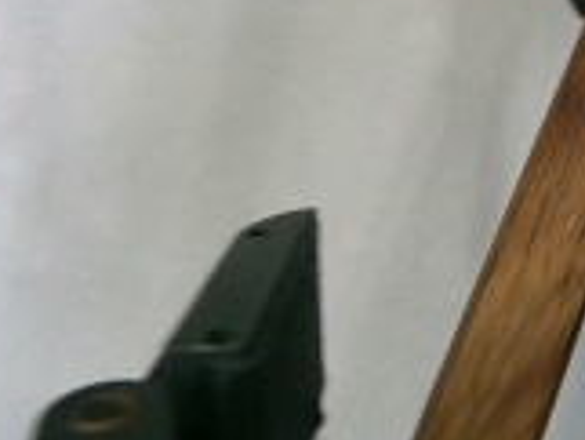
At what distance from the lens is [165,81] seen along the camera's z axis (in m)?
0.185

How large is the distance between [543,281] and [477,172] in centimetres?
6.3

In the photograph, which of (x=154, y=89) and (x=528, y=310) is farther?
(x=154, y=89)

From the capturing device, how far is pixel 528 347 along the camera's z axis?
3.92 inches

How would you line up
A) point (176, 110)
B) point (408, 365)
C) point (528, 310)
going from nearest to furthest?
point (528, 310) < point (408, 365) < point (176, 110)

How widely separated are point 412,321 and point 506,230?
0.197ft

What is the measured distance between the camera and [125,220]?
182mm

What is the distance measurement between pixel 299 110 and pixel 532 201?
80 mm

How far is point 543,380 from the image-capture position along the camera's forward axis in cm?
9.8

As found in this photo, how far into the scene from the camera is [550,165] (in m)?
0.104

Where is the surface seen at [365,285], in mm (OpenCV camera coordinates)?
(16, 14, 164)

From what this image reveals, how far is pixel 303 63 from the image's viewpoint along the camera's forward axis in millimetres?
176

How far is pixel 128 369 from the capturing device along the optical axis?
0.177 m

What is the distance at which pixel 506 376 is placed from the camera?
99mm

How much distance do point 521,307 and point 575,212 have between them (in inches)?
0.58

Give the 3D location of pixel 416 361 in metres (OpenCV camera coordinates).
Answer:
(0.025, 0.029, 0.159)

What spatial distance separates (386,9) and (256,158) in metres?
0.044

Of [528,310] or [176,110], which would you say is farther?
[176,110]

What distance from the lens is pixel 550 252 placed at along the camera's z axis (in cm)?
10.1

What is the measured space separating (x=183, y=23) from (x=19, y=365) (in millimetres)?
84

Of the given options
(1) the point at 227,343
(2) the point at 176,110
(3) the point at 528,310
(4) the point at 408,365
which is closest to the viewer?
(1) the point at 227,343

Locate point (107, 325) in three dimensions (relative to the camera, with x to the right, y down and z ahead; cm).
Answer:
(-3.9, 2.3, 18.0)

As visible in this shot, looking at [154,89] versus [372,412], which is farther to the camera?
[154,89]
